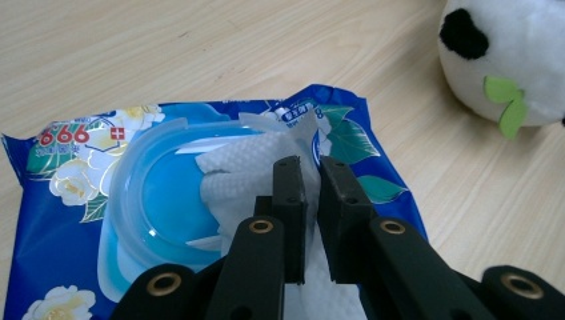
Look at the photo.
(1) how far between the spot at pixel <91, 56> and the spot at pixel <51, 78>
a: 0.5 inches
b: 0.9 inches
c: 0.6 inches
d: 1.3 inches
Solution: d
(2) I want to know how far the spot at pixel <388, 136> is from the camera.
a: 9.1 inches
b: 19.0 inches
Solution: a
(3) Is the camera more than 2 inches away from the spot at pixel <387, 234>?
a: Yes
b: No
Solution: a
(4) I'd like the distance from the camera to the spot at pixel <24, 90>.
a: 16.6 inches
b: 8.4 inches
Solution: b
